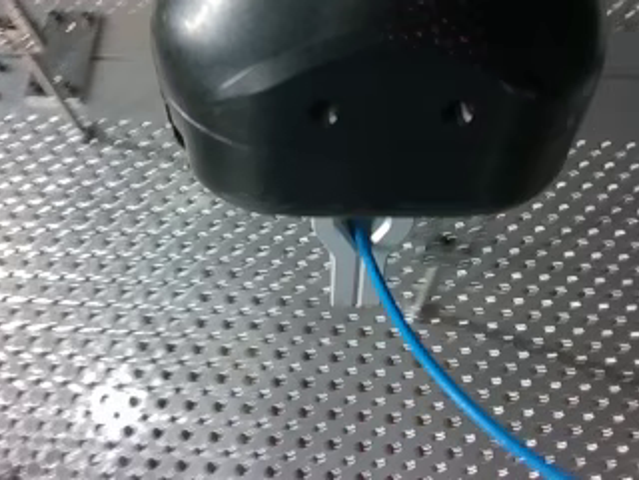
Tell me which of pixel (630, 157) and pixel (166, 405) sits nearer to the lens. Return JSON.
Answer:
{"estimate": "pixel (166, 405)"}
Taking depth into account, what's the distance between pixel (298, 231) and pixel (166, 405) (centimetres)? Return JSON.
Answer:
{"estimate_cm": 16.2}
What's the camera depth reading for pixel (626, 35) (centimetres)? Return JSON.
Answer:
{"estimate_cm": 54.8}
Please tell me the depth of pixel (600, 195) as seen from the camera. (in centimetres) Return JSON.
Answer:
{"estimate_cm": 48.2}
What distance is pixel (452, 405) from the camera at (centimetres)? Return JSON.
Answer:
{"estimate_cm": 41.9}
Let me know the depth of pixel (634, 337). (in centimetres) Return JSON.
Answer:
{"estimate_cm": 43.5}
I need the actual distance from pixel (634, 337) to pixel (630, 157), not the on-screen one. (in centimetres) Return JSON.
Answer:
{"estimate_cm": 15.0}
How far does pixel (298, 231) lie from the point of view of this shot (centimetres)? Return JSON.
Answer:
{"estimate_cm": 47.6}
